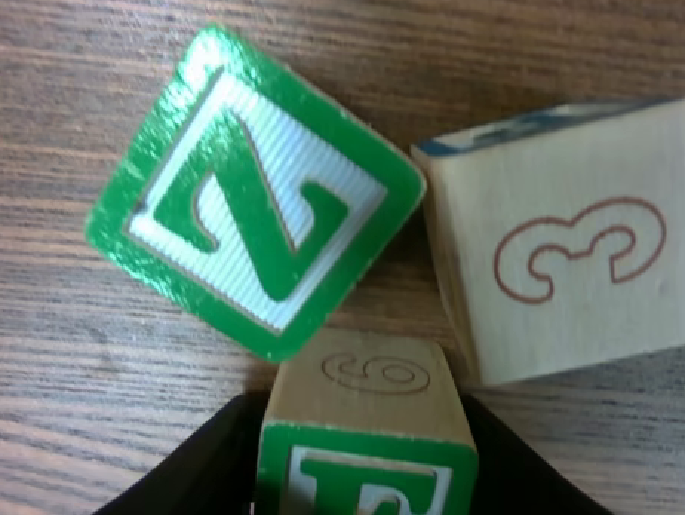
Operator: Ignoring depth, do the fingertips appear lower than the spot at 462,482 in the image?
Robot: No.
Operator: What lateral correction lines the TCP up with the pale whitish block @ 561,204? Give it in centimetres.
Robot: 2.4 centimetres to the right, approximately.
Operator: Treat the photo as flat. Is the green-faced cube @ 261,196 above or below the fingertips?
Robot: In the photo, the green-faced cube @ 261,196 is above the fingertips.
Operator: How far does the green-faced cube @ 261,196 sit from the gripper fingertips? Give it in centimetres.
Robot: roughly 5.8 centimetres
